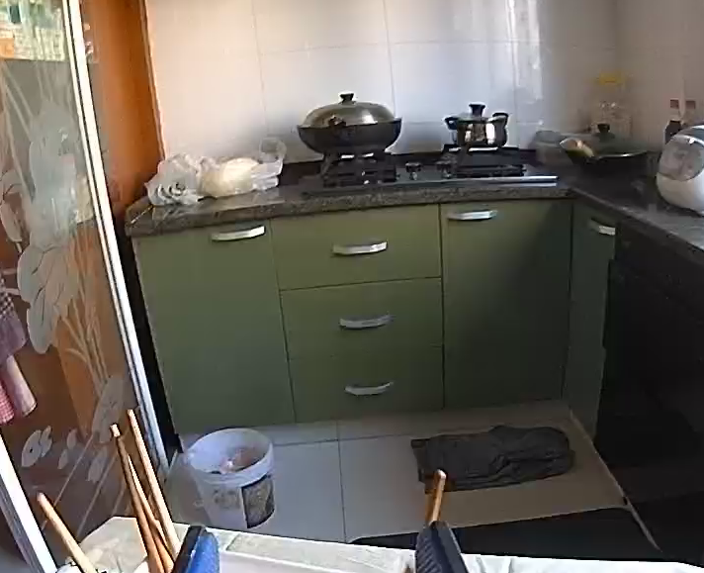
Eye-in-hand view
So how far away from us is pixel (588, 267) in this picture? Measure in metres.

1.61

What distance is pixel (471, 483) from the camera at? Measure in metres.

1.66

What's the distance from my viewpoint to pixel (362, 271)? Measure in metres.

1.73

